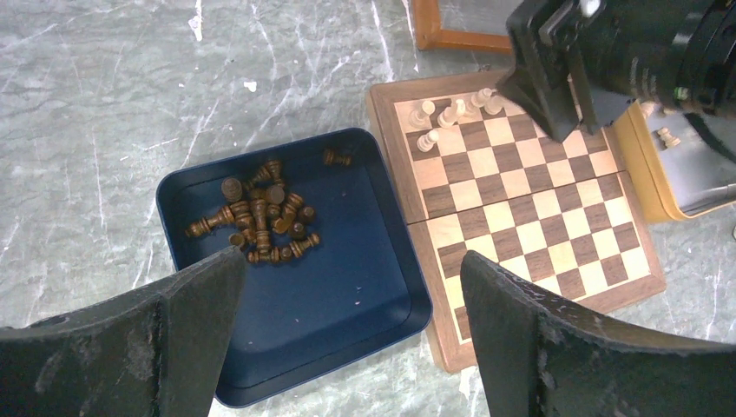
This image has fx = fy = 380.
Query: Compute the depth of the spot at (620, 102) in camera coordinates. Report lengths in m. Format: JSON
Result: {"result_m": 0.222}
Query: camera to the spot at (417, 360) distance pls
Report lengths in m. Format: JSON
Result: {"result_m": 0.365}
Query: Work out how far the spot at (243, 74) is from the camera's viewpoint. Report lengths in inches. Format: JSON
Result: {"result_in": 14.5}
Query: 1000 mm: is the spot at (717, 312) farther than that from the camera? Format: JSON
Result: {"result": false}
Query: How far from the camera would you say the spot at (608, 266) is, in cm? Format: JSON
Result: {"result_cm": 40.9}
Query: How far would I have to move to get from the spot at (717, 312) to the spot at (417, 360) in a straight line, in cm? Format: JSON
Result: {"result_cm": 40.7}
